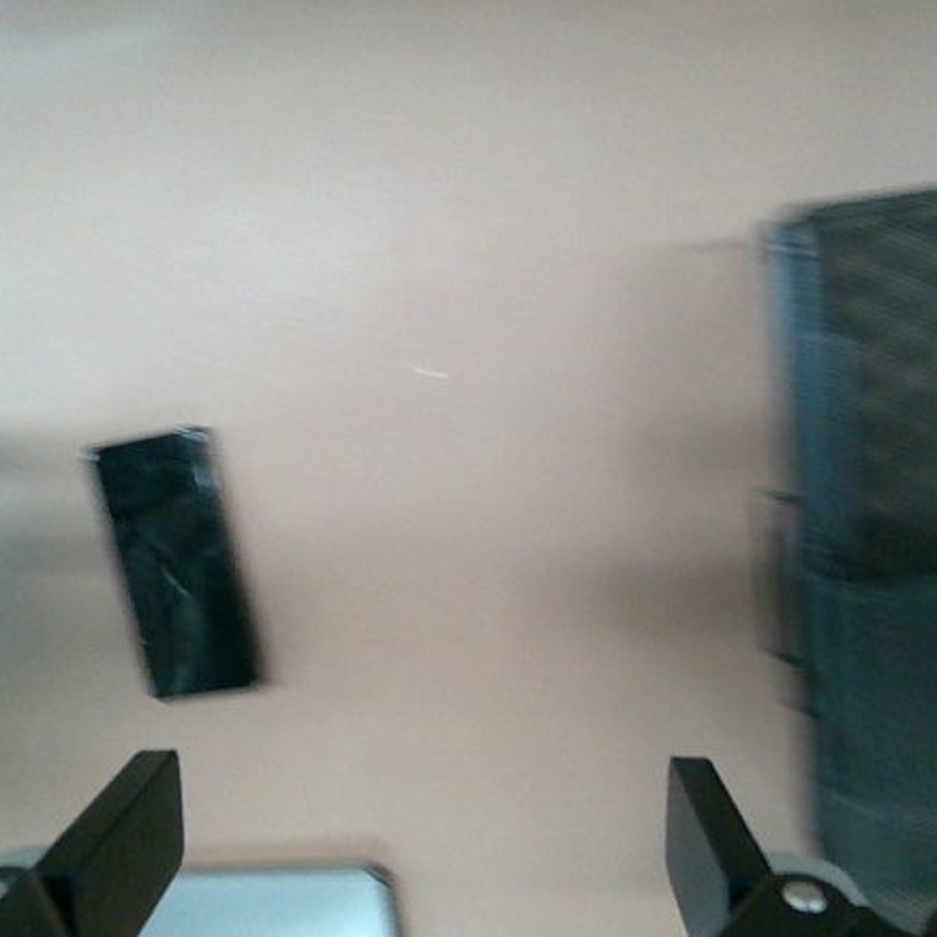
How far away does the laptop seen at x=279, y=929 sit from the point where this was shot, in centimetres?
51.6 centimetres

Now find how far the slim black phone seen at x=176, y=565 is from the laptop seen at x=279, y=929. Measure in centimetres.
24.0 centimetres

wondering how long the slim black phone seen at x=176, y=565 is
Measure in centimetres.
15.6 centimetres

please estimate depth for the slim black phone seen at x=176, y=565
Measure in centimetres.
48.5 centimetres

